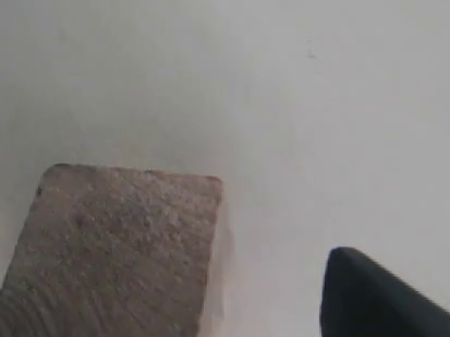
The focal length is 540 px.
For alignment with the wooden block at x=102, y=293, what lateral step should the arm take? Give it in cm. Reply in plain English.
Measured sideways from the fingers, the position of the wooden block at x=102, y=293 is 1.1 cm left.
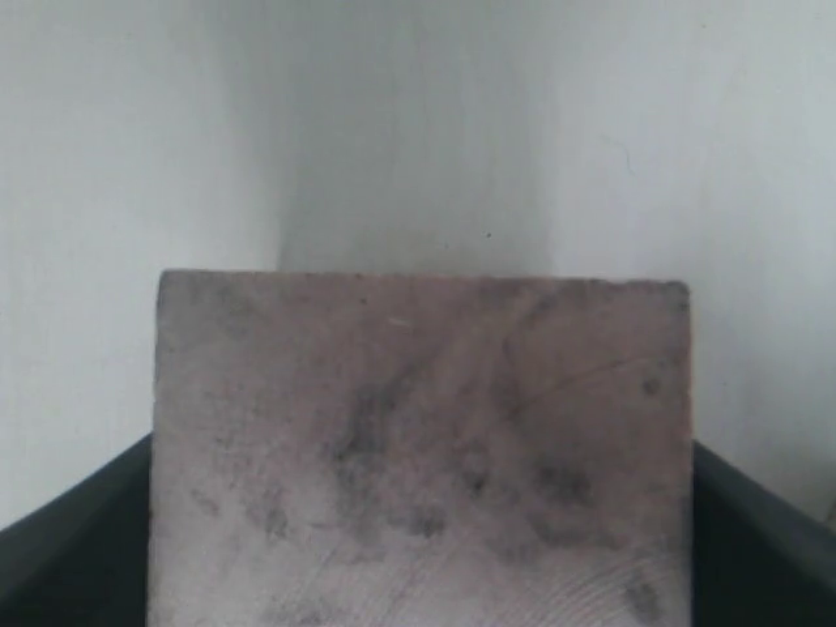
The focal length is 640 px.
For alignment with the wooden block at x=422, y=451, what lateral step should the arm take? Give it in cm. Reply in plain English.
Measured sideways from the fingers, the position of the wooden block at x=422, y=451 is 0.1 cm right.
